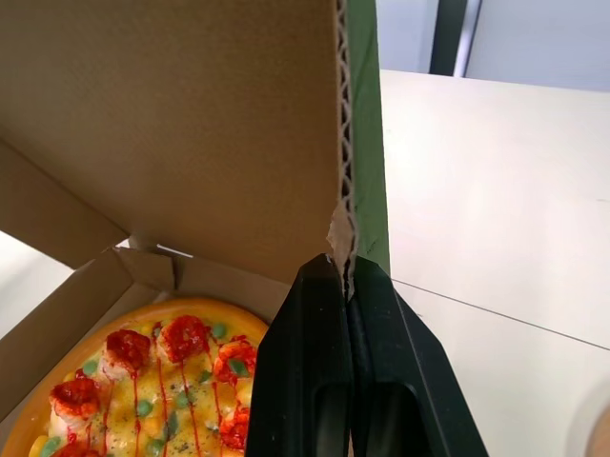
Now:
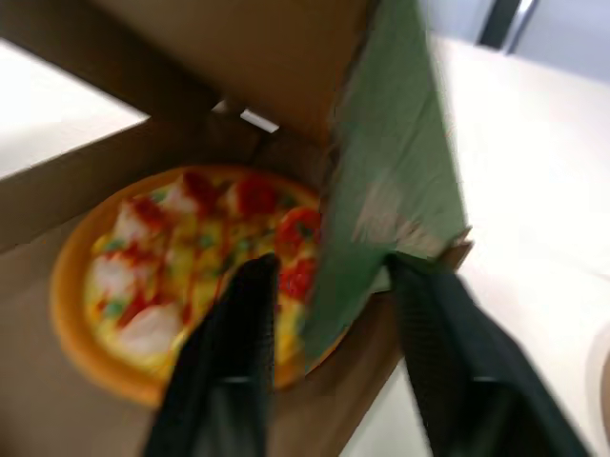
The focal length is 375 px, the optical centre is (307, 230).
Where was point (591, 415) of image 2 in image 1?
out of view
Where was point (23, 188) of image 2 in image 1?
out of view
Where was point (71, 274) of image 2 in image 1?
out of view
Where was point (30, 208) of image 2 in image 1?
out of view
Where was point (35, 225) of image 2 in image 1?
out of view
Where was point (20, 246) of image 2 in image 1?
out of view
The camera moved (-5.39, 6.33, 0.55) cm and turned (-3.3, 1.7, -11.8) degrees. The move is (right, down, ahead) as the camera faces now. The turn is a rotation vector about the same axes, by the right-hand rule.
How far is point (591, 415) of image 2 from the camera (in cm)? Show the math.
Match in image 1: out of view, so can't triangulate
Estimated depth ≈ 18.6 cm
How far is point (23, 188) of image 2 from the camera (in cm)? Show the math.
Match in image 1: out of view, so can't triangulate
Estimated depth ≈ 21.5 cm
